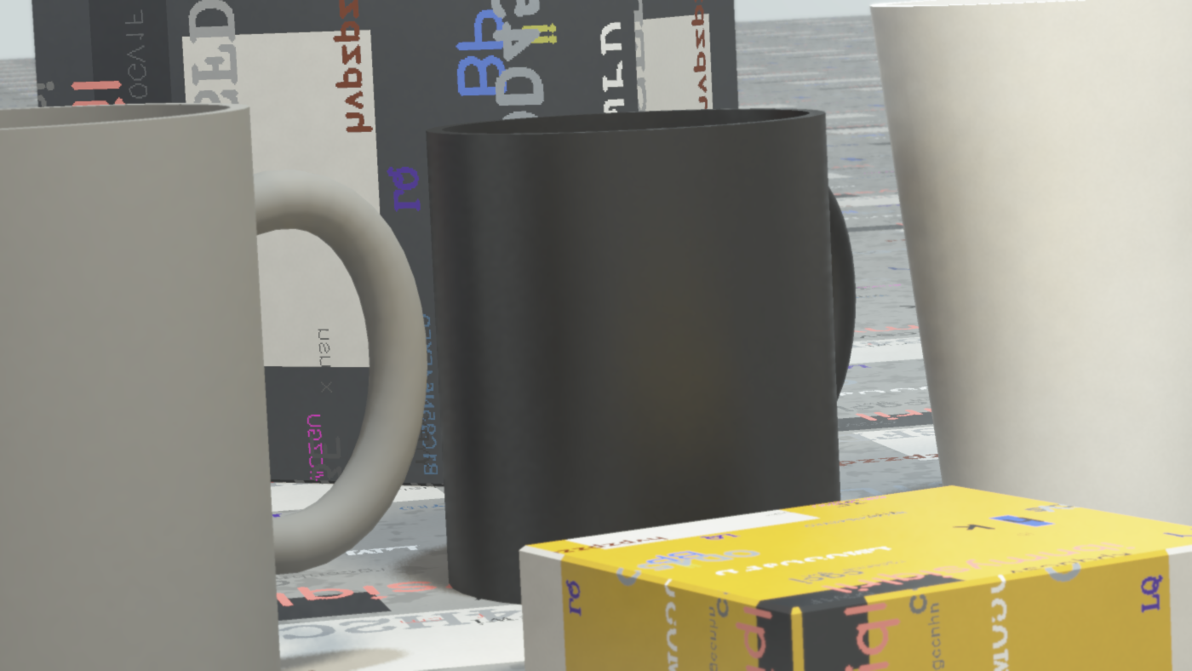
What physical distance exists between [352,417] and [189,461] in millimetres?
282

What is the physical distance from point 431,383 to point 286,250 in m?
0.05

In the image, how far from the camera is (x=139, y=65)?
33.79 inches

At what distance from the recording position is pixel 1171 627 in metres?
0.58

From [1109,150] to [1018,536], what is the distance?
0.13m

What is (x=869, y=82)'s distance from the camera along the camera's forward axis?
299.9 cm

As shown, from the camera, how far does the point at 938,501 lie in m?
0.64

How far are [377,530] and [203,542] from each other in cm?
21.3

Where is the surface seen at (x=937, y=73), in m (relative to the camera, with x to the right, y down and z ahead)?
(0.066, -0.051, 0.712)

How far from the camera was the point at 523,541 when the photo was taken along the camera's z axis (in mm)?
679

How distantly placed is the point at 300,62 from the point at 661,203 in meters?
0.20

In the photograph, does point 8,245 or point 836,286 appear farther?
point 836,286

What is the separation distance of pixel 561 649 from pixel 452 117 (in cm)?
24.6

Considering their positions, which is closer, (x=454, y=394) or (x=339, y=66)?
(x=454, y=394)

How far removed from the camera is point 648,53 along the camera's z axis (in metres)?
0.81

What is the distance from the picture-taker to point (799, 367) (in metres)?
0.68

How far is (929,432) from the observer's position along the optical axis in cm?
88.9

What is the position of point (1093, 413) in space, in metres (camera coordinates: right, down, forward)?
(0.096, 0.015, 0.713)

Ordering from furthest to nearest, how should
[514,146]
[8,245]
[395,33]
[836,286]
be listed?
[395,33] > [836,286] > [514,146] > [8,245]

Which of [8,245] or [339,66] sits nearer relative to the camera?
[8,245]

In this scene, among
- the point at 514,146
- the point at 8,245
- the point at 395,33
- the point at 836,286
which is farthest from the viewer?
the point at 395,33

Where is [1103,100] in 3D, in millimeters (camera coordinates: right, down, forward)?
(96, -45, 699)

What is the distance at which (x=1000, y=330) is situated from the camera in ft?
2.35
